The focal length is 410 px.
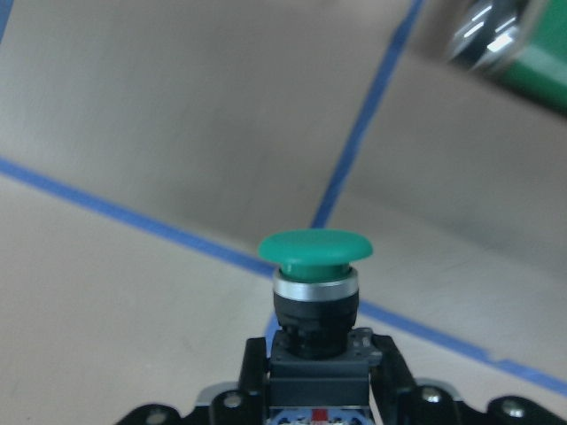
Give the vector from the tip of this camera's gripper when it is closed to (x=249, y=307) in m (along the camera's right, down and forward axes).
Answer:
(-0.038, 0.008, 0.126)

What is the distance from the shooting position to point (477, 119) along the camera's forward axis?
0.27 metres

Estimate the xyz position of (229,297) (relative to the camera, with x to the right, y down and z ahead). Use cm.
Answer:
(-3.9, 5.8, 28.5)

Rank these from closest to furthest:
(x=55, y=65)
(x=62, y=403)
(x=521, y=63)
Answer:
(x=521, y=63), (x=55, y=65), (x=62, y=403)

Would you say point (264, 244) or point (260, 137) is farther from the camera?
point (260, 137)

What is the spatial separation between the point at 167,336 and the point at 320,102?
192 millimetres

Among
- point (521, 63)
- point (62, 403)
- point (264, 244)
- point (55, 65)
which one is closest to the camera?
point (264, 244)

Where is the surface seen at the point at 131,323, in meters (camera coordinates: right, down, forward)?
(-0.107, 0.076, 0.286)

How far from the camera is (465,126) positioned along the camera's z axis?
271 mm

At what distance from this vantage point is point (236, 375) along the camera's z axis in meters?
0.29

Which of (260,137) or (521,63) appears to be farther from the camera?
(260,137)

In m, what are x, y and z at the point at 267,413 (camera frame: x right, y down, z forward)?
(-0.006, 0.065, 0.134)

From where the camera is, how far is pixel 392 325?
0.950ft

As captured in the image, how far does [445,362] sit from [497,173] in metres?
0.14

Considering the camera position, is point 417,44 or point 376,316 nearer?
point 417,44

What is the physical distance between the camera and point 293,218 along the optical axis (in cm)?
27.9

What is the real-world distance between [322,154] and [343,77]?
51 millimetres

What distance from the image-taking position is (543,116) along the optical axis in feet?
0.88

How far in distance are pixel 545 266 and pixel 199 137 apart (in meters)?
0.25

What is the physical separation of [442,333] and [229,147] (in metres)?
0.20

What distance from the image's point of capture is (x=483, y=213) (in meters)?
0.28

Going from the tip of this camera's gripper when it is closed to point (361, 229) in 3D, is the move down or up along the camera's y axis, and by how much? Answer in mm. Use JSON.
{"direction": "up", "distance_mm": 47}

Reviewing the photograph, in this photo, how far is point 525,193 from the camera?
278 millimetres

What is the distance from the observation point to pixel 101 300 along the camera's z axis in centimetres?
28.4

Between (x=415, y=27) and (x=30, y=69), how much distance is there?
0.25 m

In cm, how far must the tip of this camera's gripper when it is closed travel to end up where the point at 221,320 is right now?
14.0

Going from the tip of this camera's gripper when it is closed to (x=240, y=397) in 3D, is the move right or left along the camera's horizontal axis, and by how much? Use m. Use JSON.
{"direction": "left", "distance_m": 0.025}
